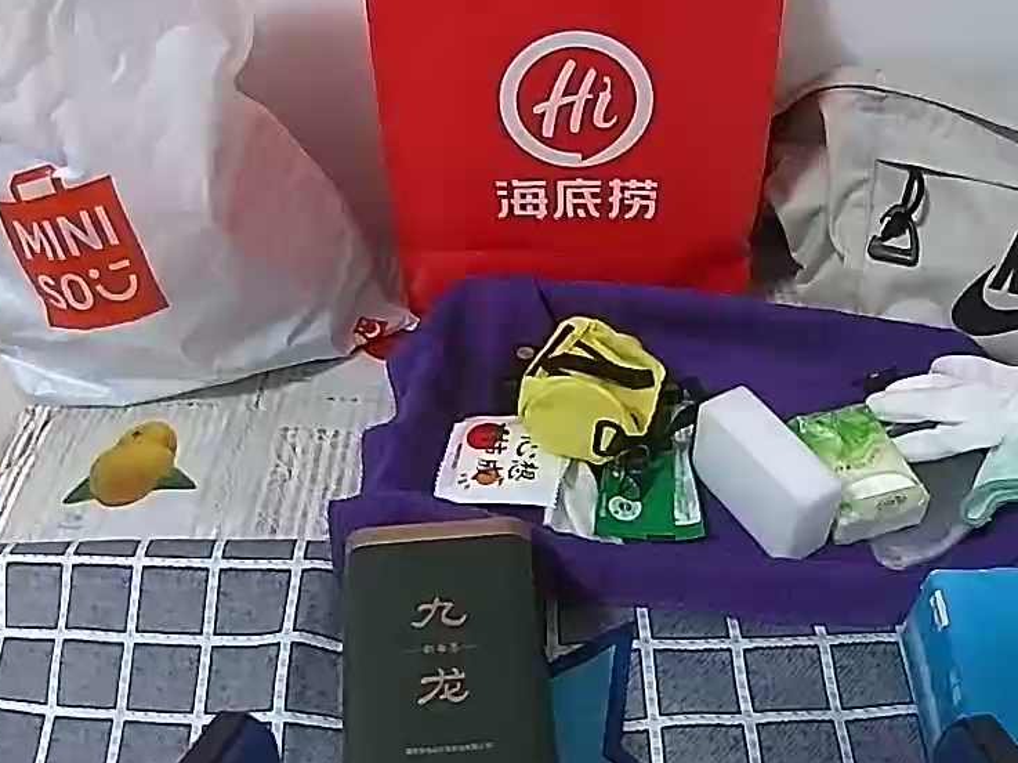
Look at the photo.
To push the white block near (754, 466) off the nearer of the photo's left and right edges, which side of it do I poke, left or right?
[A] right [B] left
B
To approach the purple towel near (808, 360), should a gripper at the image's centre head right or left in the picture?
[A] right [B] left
A
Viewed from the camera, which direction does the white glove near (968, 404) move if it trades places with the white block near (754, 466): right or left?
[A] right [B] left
B
